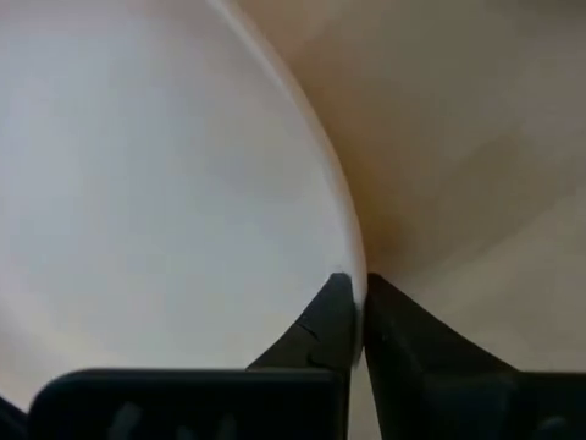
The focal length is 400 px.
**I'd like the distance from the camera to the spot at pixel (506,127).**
It's about 0.087 m away.

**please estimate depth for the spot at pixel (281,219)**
That's 0.112 m.

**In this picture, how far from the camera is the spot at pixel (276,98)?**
It's roughly 0.098 m from the lens.

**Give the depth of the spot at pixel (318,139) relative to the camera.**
Looks like 0.099 m.

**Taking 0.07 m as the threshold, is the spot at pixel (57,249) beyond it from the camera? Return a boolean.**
True

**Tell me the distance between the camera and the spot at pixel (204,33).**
0.099 m, roughly.

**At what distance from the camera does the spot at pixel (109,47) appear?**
The spot at pixel (109,47) sits about 0.112 m away.

